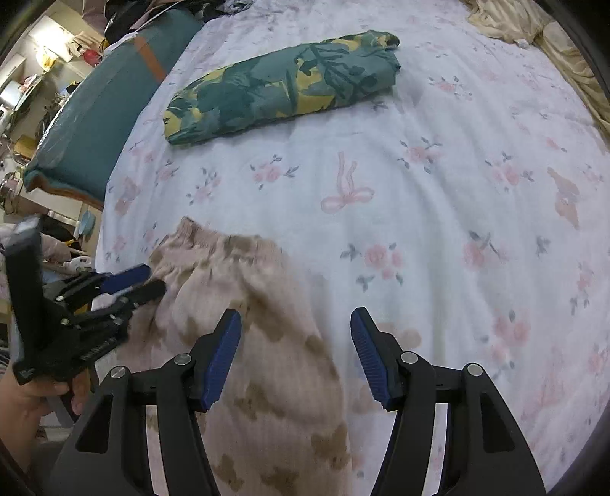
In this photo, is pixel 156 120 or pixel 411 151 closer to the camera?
pixel 411 151

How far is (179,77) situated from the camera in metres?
0.400

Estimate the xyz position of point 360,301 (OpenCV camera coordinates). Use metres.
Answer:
(0.048, 0.035, 0.169)

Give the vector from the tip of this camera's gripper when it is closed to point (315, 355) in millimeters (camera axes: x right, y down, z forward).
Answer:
(11, 29, 13)

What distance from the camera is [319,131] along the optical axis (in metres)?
0.221

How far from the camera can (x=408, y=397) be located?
5.4cm

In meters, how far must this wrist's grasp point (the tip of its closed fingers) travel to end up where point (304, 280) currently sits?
0.062

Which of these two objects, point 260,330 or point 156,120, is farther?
point 156,120

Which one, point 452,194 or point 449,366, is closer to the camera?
point 449,366

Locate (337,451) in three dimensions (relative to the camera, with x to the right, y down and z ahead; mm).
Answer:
(29, 138, 119)

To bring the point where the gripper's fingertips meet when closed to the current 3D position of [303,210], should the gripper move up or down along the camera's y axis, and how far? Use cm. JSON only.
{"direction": "up", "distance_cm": 7.6}

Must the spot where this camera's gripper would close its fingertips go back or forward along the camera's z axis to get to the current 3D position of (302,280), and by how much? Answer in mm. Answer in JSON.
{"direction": "forward", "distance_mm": 60}

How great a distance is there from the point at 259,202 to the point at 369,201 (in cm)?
10.6

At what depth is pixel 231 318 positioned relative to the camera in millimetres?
101

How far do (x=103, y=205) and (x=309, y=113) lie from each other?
1.345 feet

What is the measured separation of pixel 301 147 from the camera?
0.224 meters

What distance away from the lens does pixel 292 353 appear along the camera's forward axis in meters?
0.143

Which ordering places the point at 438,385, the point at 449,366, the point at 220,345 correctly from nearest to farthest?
the point at 438,385
the point at 220,345
the point at 449,366

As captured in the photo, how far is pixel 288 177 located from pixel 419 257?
0.459 feet

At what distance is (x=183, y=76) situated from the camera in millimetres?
397

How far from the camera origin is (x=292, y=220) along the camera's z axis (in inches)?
8.21

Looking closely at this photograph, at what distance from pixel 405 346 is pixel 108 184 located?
0.518 m

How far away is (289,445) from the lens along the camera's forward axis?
0.128 m

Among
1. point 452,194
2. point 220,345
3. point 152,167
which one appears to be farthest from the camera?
point 152,167

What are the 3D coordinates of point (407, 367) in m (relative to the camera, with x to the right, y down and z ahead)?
(0.038, 0.038, 0.067)

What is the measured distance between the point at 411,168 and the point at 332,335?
6.10 inches

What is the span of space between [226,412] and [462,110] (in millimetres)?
350
